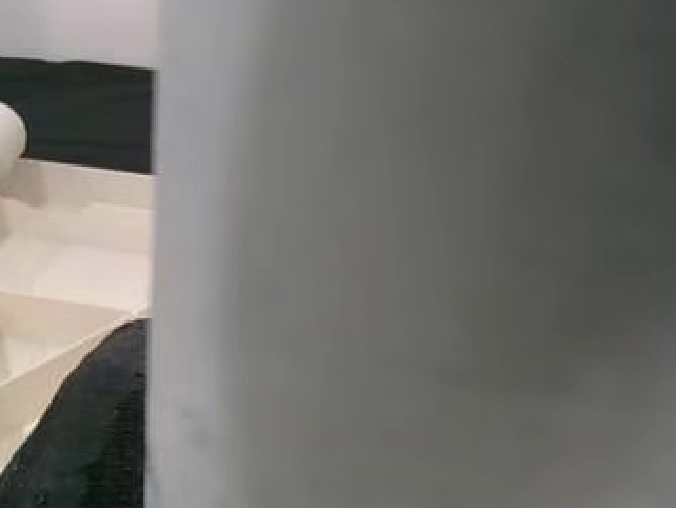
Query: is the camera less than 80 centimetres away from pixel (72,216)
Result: yep
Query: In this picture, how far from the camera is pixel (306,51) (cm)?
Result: 7.4 centimetres
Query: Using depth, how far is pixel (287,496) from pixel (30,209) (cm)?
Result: 53.8 centimetres
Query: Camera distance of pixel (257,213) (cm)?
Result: 5.7 centimetres
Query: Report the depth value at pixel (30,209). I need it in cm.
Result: 55.8 centimetres
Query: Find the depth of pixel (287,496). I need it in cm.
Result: 6.1 centimetres
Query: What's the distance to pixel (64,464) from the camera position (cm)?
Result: 7.1 centimetres
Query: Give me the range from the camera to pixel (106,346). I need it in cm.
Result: 8.9 centimetres
